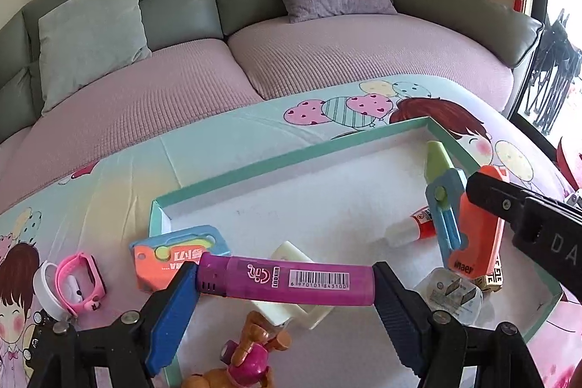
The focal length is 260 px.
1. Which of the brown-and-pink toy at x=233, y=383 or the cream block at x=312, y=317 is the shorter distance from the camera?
the brown-and-pink toy
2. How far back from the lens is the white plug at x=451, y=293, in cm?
12.0 centimetres
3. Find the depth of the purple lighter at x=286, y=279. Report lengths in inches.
4.1 inches
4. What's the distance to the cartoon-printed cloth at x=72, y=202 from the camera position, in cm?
25.6 centimetres
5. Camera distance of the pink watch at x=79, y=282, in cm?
18.8 centimetres
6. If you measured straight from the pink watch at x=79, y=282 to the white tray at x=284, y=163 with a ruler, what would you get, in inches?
9.2 inches
